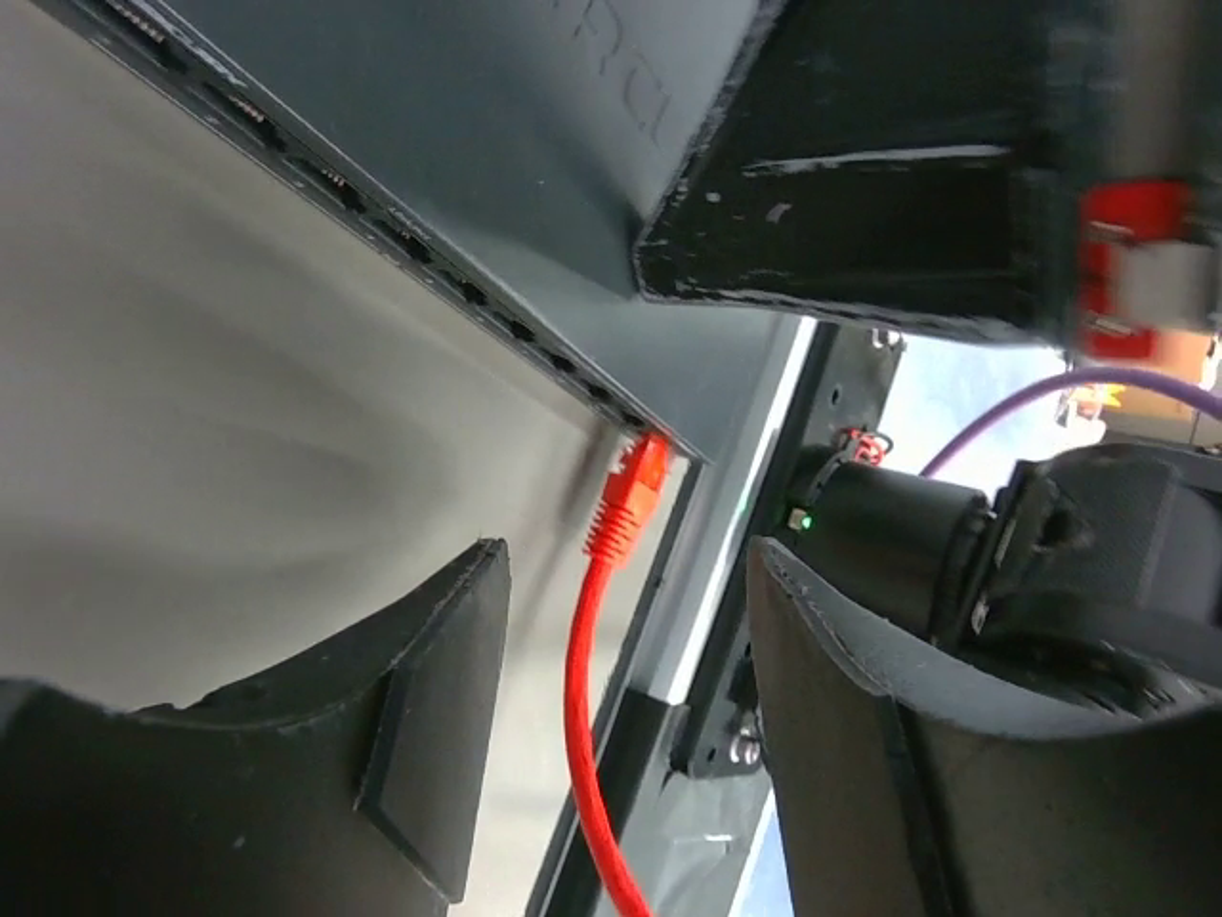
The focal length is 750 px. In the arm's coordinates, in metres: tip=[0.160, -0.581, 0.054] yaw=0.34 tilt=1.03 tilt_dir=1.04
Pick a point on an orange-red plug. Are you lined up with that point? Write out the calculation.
Orange-red plug: at (634, 486)
Going straight down, the gripper lands at: (508, 518)
Error right in the image ≈ 0.029 m
Error up in the image ≈ 0.003 m
Image right, in the arm's axes = (cos(yaw), sin(yaw)) = (cos(0.34), sin(0.34)) = (0.943, 0.333)
Image up, in the arm's axes = (-sin(yaw), cos(yaw)) = (-0.333, 0.943)
Move = error right * image right + error up * image up = 0.029 * (0.943, 0.333) + 0.003 * (-0.333, 0.943) = (0.026, 0.012) m
Goal = tip + move = (0.160, -0.581) + (0.026, 0.012) = (0.186, -0.569) m
Distance to move = sqrt(0.026^2 + 0.012^2) = 0.029 m
Lined up (within 0.02 m)? 0.029 >= 0.02, so no
